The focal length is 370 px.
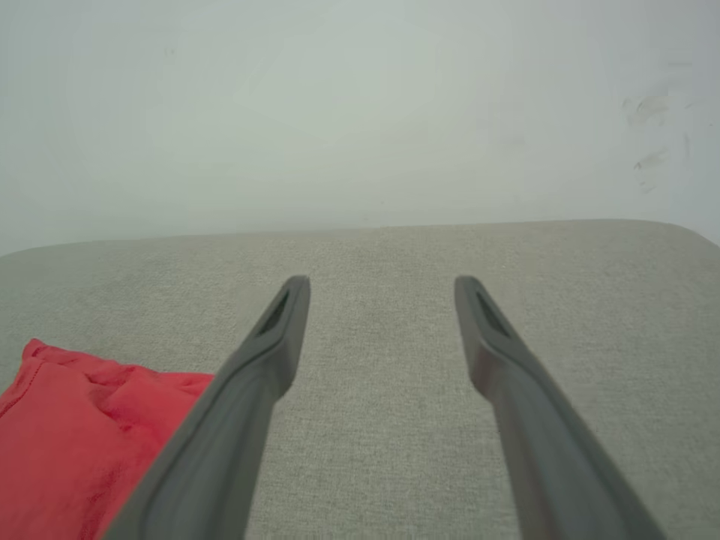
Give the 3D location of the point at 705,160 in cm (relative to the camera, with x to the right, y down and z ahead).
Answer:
(54.7, -17.5, 53.8)

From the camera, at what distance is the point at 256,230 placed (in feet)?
2.453

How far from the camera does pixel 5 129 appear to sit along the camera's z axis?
0.724 metres

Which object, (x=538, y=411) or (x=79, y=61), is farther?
(x=79, y=61)

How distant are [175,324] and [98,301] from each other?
136 mm

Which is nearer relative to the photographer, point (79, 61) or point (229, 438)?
point (229, 438)

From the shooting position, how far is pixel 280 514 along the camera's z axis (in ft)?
0.732

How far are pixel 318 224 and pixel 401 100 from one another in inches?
10.64

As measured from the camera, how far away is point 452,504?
0.215m

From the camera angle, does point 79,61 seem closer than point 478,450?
No

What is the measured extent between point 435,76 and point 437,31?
2.35 inches

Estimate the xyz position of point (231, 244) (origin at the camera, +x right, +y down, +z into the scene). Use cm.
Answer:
(-17.9, -3.5, 52.3)

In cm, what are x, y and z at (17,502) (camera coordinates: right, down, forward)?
(-20.0, 13.6, 21.3)

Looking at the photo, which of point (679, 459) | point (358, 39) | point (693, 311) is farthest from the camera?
point (358, 39)

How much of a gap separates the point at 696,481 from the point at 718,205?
0.594 meters

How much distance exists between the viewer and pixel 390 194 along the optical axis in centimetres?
65.9

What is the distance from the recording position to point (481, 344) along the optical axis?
0.272 ft

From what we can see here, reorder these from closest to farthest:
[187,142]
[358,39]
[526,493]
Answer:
[526,493]
[358,39]
[187,142]

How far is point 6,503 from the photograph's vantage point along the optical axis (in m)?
0.213

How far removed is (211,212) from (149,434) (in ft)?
1.822

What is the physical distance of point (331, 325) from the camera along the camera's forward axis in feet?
1.140

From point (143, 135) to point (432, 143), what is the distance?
52.0 centimetres

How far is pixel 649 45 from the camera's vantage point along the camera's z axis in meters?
0.475
